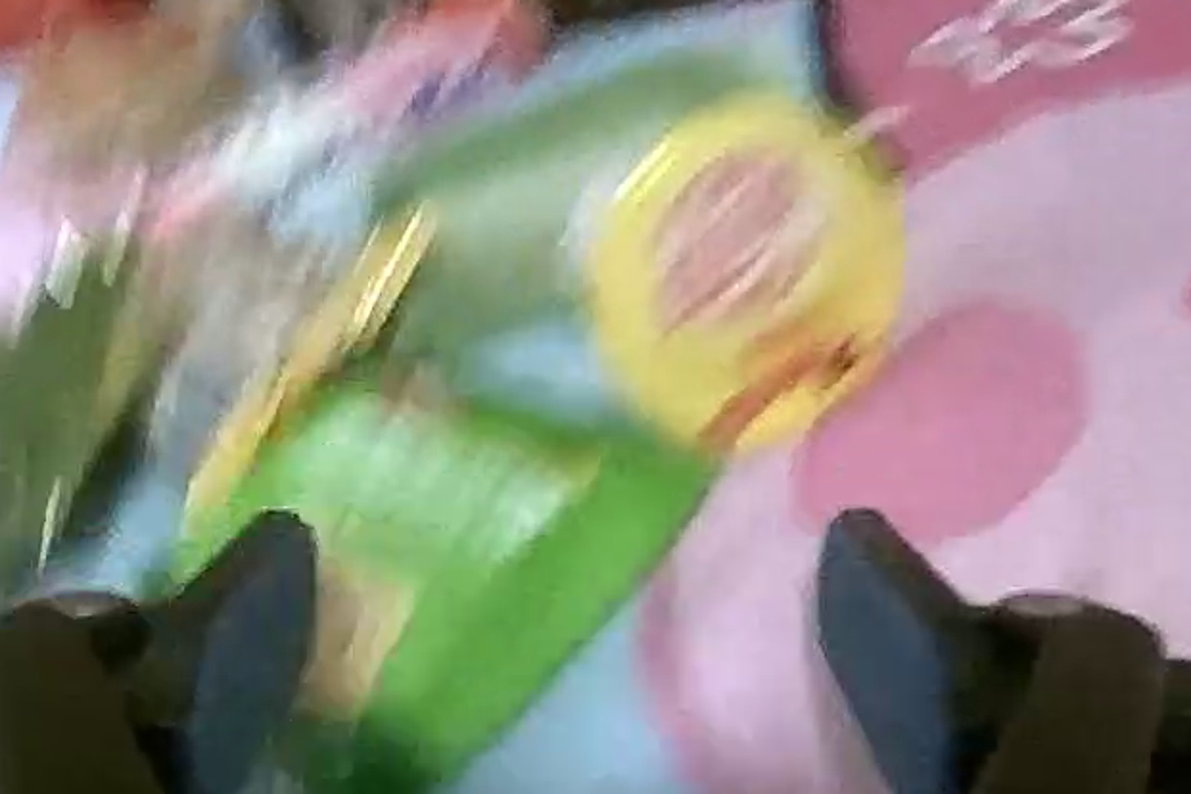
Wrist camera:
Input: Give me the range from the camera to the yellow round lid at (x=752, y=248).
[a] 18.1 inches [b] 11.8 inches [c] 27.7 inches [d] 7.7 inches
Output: d
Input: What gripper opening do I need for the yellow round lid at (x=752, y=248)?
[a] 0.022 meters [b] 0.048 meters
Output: b
